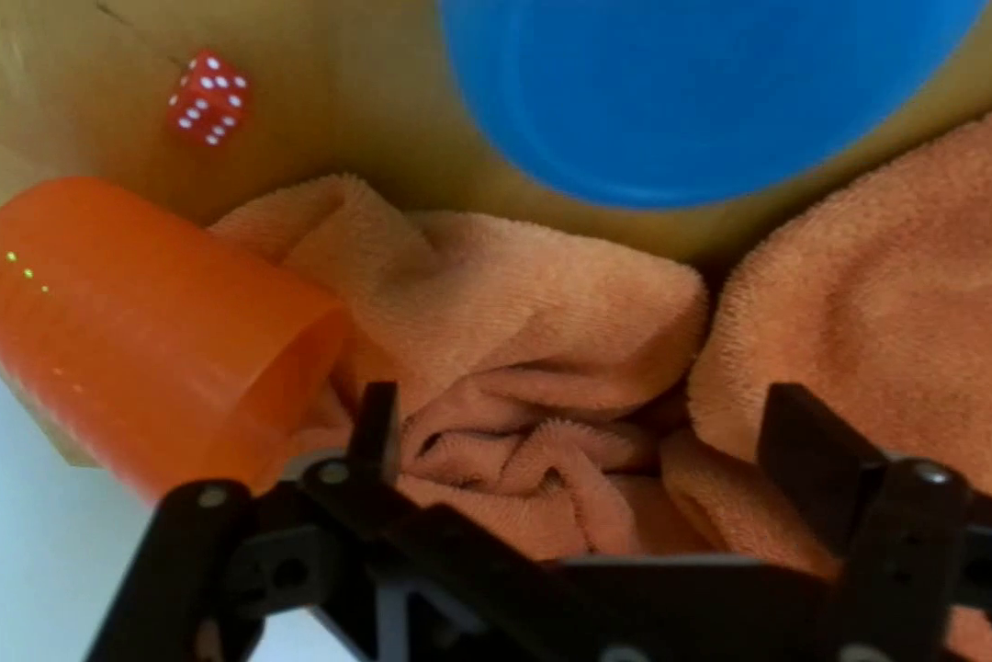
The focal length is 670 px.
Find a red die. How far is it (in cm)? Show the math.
Position in the image: (208, 97)
Opposite edges: (181, 135), (234, 68)
Size in the image = √((234 - 181)² + (135 - 68)²) = 85 px
Actual size ≈ 2.1 cm
Depth = focal length × actual size / size in the image = 670 × 2.1 / 85 = 16.6 cm
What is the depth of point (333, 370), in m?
0.230
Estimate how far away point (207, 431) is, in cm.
15.2
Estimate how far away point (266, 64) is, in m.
0.170
